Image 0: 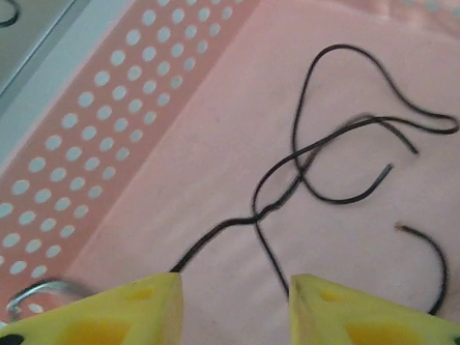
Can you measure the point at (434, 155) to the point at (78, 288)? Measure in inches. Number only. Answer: 8.8
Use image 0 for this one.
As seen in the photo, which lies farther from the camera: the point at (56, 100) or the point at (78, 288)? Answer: point at (78, 288)
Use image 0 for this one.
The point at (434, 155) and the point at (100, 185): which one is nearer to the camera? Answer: point at (434, 155)
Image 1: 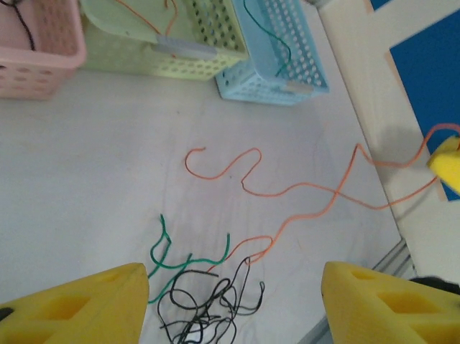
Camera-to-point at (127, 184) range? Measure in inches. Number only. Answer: 11.7
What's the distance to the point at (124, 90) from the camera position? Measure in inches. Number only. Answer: 12.9
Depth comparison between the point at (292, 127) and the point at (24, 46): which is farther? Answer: point at (292, 127)
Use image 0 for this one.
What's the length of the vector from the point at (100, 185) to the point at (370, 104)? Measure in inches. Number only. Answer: 6.7
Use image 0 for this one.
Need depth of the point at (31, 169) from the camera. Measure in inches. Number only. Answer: 8.8
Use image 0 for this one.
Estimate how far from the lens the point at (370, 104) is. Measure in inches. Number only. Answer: 9.0
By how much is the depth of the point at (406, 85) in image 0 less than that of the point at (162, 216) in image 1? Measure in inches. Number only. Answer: 3.5
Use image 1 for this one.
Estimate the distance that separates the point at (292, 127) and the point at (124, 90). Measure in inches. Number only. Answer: 12.7
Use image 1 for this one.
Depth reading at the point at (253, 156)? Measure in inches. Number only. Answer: 17.5
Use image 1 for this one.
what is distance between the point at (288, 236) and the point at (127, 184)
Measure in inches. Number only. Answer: 10.4
